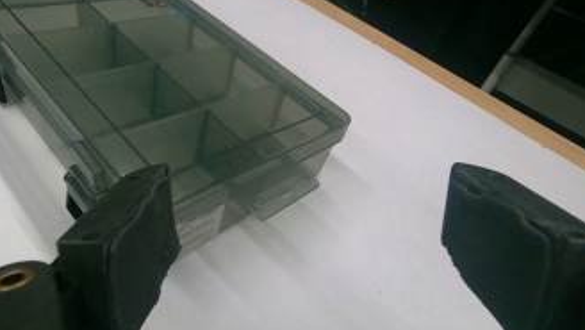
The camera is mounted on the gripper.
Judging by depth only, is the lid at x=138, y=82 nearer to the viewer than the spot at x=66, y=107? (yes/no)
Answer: No.
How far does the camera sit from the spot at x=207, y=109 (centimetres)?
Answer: The distance between the lens and the spot at x=207, y=109 is 20.0 cm.
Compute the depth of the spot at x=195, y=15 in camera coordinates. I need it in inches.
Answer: The spot at x=195, y=15 is at a depth of 11.0 in.
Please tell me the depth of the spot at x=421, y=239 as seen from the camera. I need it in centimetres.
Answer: In camera coordinates, the spot at x=421, y=239 has a depth of 23.9 cm.
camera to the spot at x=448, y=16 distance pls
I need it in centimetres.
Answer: The distance from the camera to the spot at x=448, y=16 is 159.1 cm.
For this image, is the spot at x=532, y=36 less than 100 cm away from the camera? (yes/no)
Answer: No.
